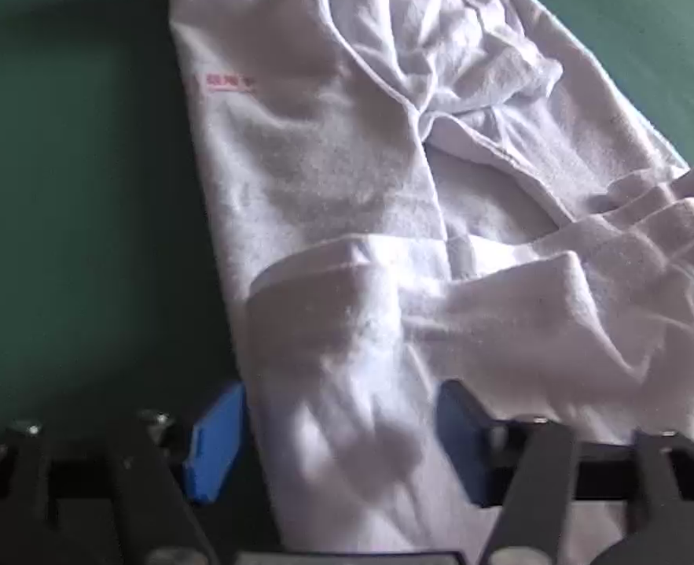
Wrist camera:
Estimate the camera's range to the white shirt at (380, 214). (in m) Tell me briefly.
About 0.224 metres from the camera.

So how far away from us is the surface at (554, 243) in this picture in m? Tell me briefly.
Its depth is about 0.226 metres.

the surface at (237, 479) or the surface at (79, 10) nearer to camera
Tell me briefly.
That would be the surface at (237, 479).

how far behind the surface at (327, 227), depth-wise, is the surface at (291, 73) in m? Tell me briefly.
The surface at (291, 73) is farther by 0.048 metres.

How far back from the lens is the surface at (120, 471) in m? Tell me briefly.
Maybe 0.081 metres.

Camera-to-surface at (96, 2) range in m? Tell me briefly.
Looks like 0.319 metres.

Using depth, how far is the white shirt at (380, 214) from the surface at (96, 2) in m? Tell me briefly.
It's about 0.248 metres.

